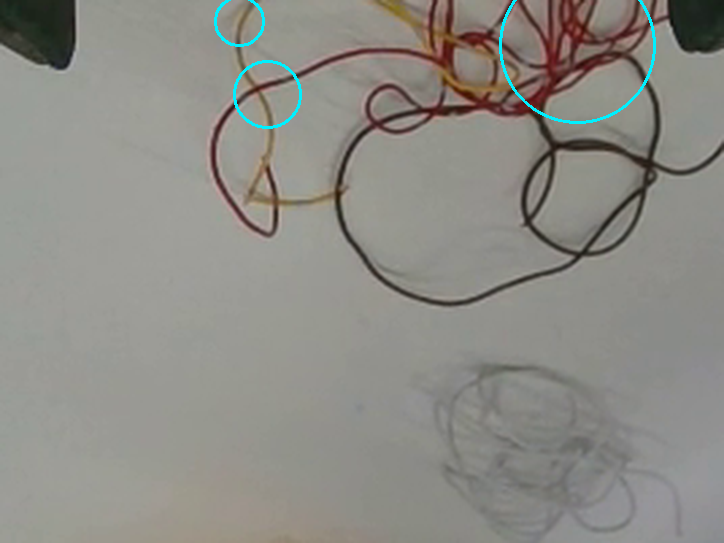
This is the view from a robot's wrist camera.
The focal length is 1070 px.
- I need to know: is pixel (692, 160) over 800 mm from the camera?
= no
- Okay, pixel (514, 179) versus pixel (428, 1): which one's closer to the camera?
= pixel (428, 1)
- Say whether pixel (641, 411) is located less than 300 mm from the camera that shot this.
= no
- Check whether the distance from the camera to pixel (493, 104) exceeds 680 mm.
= no
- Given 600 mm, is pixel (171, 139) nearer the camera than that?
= yes
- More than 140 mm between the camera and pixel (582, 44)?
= yes
